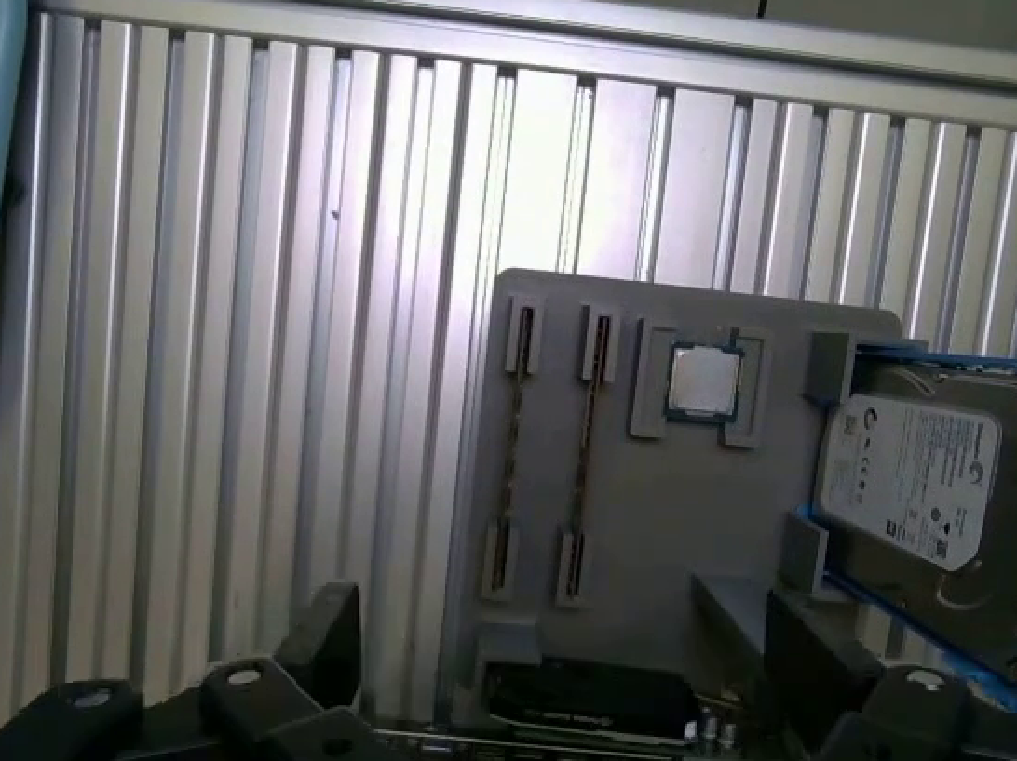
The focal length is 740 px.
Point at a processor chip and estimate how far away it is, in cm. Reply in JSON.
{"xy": [705, 382], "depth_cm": 35.1}
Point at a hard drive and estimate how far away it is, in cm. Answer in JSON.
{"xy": [922, 479], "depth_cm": 28.4}
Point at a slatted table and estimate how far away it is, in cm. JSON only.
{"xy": [282, 309], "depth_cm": 36.1}
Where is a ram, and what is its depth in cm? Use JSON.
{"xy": [583, 458], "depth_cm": 35.8}
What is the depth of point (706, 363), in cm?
35.0
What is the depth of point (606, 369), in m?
0.352
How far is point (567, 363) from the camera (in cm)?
35.7
